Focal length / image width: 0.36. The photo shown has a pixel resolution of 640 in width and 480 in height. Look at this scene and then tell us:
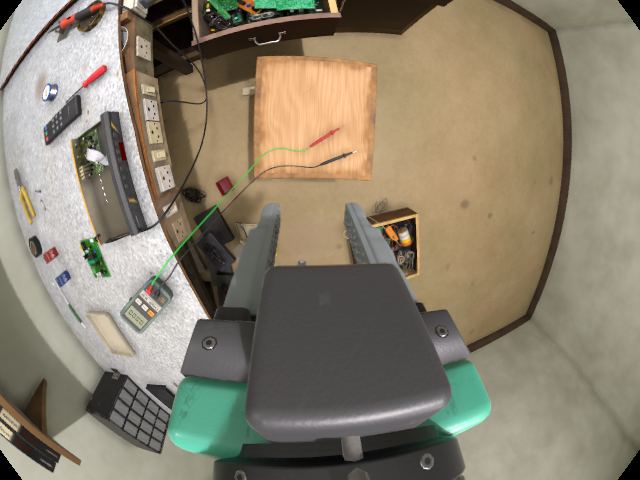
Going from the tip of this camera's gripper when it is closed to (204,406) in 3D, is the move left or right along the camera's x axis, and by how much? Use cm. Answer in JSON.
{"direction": "left", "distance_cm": 2.1}

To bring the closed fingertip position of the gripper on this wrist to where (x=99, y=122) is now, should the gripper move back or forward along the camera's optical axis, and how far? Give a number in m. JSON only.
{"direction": "forward", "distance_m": 0.060}

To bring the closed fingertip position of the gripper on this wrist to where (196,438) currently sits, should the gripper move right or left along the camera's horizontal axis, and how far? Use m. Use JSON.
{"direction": "left", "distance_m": 0.021}

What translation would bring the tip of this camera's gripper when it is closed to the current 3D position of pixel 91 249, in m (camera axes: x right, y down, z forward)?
(-0.497, 0.041, 0.161)

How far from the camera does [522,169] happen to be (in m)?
1.155

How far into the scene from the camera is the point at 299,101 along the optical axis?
0.541 metres

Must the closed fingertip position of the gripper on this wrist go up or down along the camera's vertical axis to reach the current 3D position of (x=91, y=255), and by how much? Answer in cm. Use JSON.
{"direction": "down", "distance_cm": 5.3}

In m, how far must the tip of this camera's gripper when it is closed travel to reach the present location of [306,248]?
1.051

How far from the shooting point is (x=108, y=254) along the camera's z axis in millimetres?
341

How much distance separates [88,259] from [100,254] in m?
0.057

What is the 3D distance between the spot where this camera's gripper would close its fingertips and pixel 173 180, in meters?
0.381

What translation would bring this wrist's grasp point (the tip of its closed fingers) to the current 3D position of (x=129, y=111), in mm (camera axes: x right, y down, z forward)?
(-315, -196, 82)

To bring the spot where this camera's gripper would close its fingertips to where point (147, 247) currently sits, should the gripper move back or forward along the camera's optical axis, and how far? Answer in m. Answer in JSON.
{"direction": "forward", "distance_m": 0.181}

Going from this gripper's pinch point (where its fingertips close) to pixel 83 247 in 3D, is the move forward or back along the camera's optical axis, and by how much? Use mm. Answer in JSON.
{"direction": "forward", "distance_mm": 147}

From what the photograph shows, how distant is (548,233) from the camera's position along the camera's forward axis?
4.712ft

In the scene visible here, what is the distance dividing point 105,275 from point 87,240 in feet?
0.296

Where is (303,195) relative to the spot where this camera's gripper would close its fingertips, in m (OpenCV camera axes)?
(-0.074, -0.196, 0.933)

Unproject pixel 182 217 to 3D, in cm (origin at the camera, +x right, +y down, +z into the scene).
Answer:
(-29.3, -4.8, 42.9)

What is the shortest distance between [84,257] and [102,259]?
0.055m

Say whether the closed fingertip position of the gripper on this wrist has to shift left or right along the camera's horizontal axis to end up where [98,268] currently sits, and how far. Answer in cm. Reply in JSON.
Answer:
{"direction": "left", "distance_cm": 49.7}
